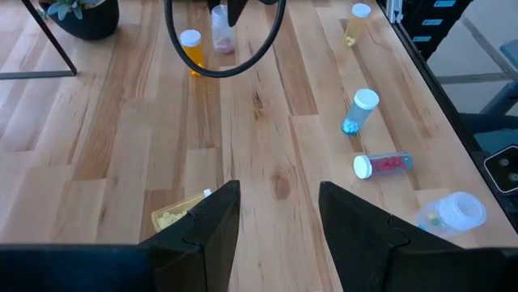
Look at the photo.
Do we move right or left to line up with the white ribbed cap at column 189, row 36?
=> Left, no doubt.
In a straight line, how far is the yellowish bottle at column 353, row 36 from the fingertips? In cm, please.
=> 42.2 centimeters, roughly.
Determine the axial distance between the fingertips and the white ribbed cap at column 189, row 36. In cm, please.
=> It's 27.7 centimeters.
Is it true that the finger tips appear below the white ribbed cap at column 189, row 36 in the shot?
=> Yes.
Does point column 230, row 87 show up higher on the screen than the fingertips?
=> Yes.
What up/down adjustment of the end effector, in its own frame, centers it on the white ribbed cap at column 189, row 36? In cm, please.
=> It's 7.7 centimeters up in the gripper's frame.
